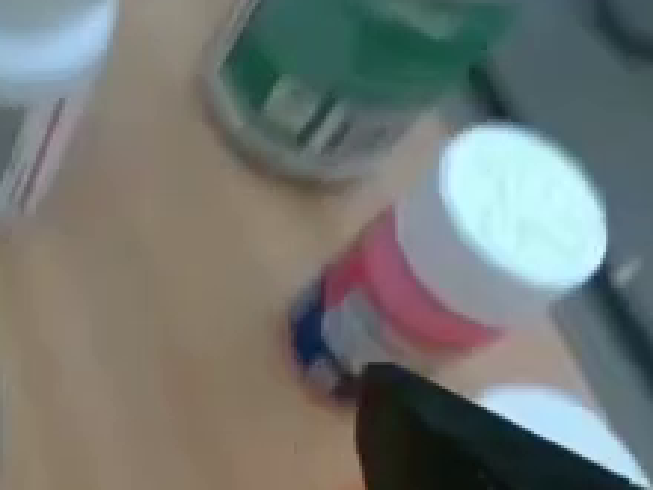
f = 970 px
How far into the scene is the point at 126,176, counting from the camera? In mm, please. Format: JSON
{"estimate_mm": 259}
Compute the depth of the point at 517,402 in camera coordinates. In mm, please. Format: JSON
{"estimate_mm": 192}
Hey, which is nearer the camera, the point at 470,319 or the point at 140,289? Format: JSON
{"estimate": "point at 470,319"}
